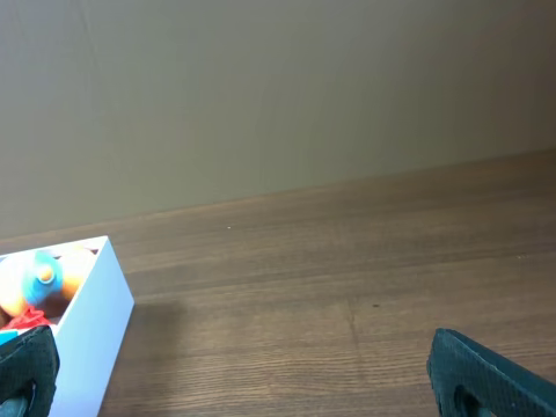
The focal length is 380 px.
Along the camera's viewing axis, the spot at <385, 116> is 597 millimeters out.
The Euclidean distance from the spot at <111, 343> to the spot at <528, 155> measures 656 millimeters.
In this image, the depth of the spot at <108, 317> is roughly 341 millimeters.
